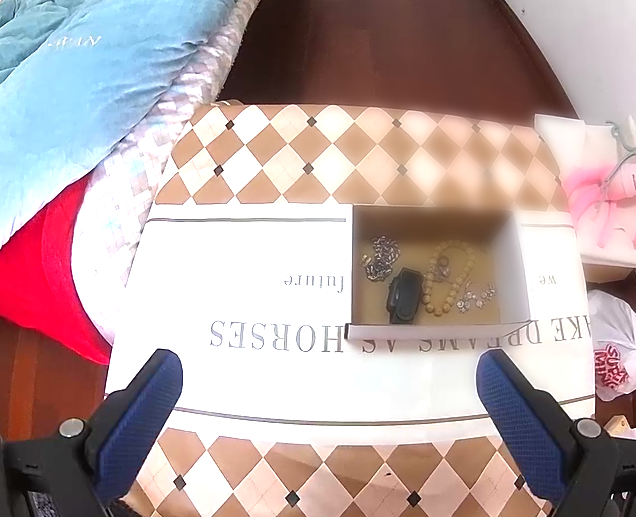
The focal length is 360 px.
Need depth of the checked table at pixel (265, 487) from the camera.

12.0 in

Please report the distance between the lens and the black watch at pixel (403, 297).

12.7 in

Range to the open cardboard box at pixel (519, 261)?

12.5 in

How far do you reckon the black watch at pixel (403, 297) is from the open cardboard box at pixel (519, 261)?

5.0 in

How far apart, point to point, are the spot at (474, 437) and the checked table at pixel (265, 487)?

8.6 in

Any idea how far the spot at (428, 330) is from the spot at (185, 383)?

10.0 in

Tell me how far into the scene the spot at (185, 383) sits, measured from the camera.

13.8 in

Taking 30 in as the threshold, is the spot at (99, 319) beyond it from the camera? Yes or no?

no

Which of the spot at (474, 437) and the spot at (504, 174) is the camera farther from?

the spot at (504, 174)

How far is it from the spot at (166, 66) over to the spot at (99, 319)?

14.9 in

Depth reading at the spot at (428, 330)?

12.2 in

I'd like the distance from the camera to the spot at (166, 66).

17.8 in

